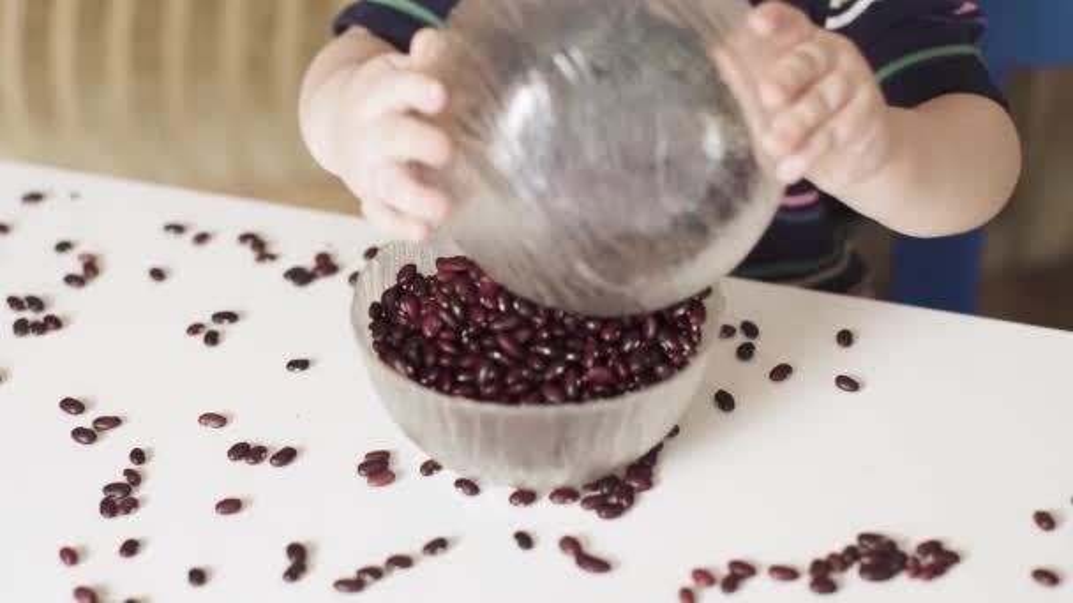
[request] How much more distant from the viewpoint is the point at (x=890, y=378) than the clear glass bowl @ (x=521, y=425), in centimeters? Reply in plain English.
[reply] My estimate is 11.9 cm.
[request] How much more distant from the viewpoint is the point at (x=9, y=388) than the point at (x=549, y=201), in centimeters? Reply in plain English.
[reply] My estimate is 17.6 cm.
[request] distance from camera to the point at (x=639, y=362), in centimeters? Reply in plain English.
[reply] 74.9 cm.
